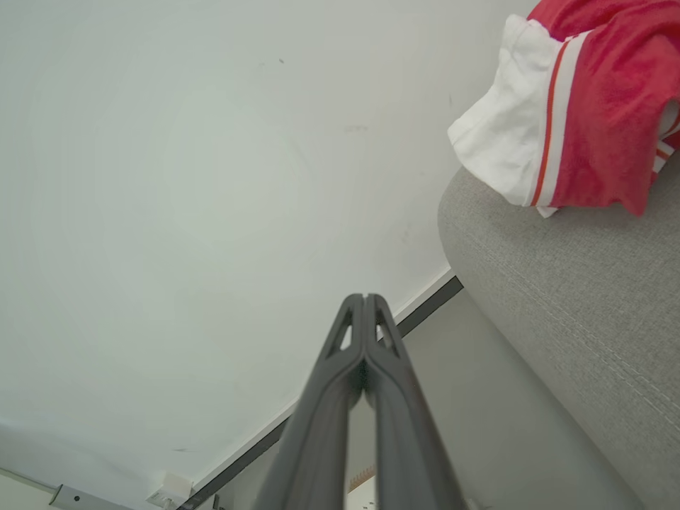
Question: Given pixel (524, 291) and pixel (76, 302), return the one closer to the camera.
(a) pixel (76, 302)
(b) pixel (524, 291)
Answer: (b) pixel (524, 291)

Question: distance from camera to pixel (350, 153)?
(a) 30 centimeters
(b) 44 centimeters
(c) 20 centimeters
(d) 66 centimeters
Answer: (d) 66 centimeters

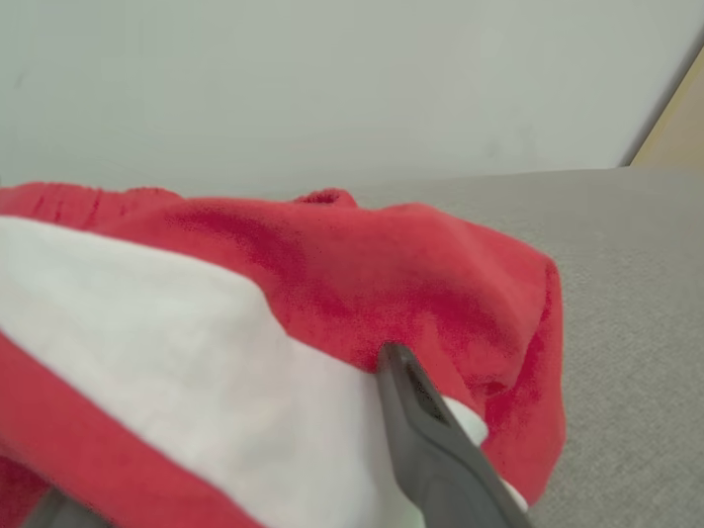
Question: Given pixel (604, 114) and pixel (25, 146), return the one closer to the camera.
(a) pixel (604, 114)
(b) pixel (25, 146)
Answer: (b) pixel (25, 146)

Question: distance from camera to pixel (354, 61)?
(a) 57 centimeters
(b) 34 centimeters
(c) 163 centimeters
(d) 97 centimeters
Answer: (a) 57 centimeters

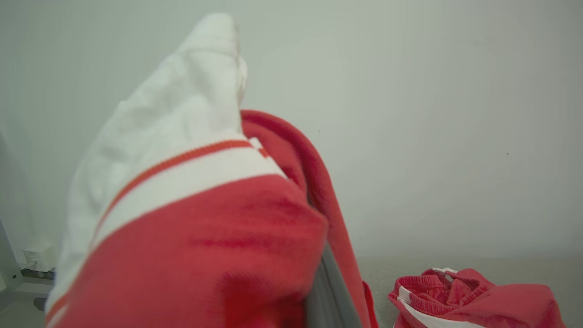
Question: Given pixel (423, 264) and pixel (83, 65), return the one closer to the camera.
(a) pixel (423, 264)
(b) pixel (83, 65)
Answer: (a) pixel (423, 264)

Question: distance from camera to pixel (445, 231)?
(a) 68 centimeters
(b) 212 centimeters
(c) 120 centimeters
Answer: (a) 68 centimeters

